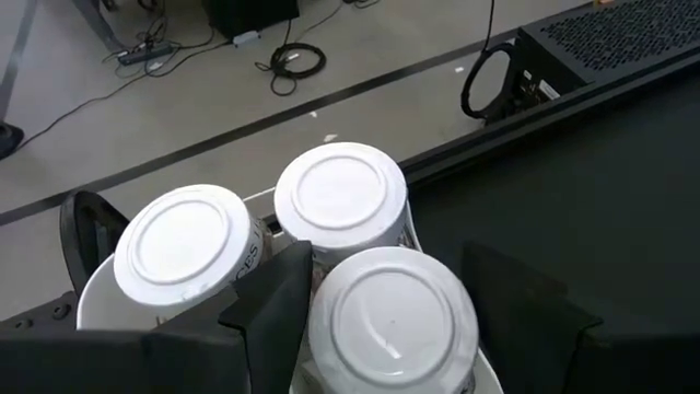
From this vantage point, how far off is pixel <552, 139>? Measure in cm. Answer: 26.7 cm.
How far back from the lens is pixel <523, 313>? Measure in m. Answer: 0.073 m.
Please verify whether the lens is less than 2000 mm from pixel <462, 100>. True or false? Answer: True.
